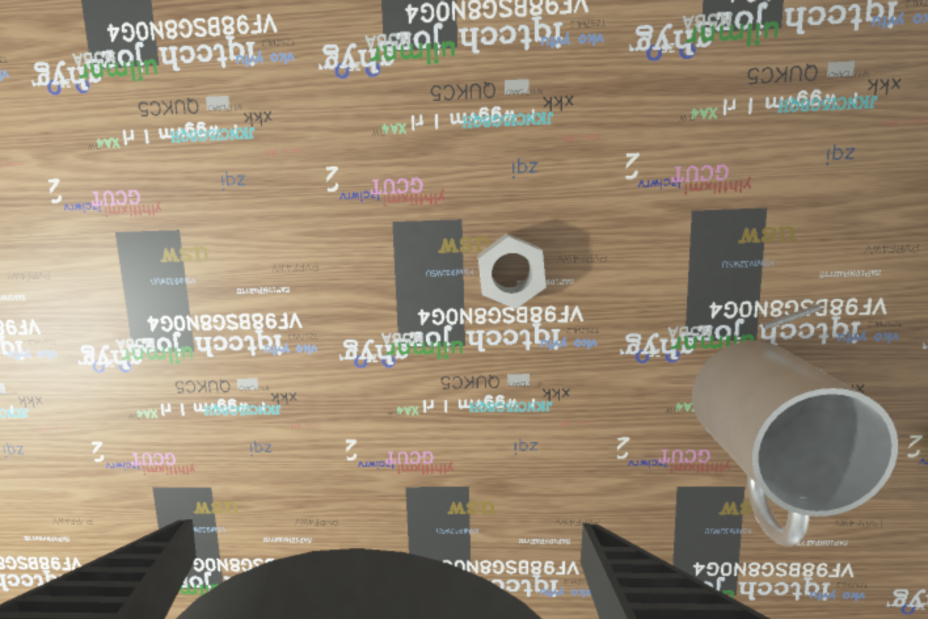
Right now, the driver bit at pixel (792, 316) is 342 mm from the gripper tips.
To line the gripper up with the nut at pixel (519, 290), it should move 66 mm right and 10 mm up.
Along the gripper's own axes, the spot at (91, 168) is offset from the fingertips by 207 mm left, 82 mm up and 278 mm forward.
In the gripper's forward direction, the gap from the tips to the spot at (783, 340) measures 252 mm.
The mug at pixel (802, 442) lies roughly 338 mm from the fingertips.
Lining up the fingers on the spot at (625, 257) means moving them 133 mm right and 29 mm up.
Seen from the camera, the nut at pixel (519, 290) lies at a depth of 391 mm.
